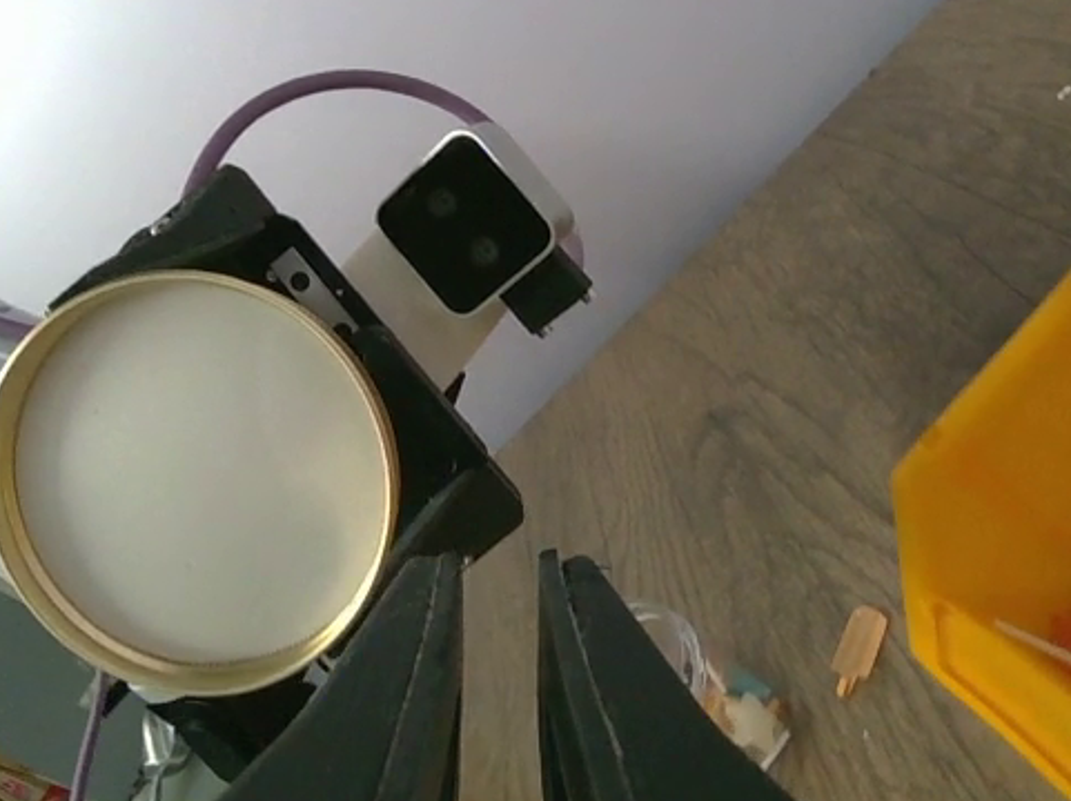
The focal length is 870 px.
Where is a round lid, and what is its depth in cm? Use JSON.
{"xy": [192, 475], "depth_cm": 17.5}
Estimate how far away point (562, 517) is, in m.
0.595
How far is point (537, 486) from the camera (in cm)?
65.7
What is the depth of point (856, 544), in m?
0.365
